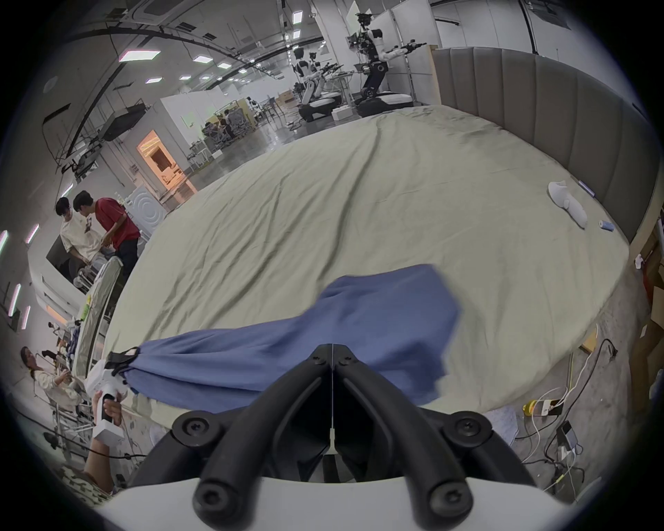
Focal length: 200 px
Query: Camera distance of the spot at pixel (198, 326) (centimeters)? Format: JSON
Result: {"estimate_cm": 32.1}
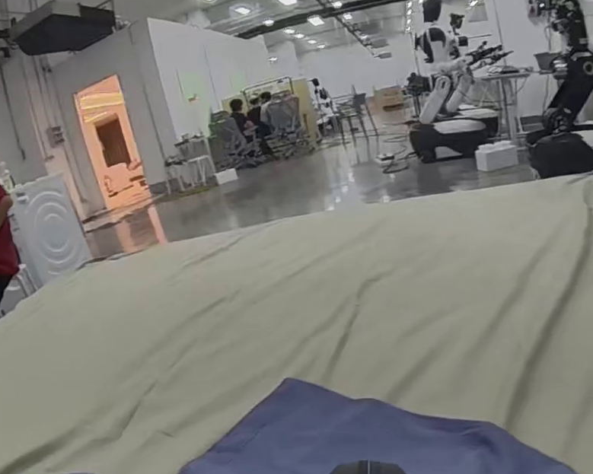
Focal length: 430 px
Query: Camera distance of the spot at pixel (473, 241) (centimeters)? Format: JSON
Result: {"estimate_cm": 64.7}
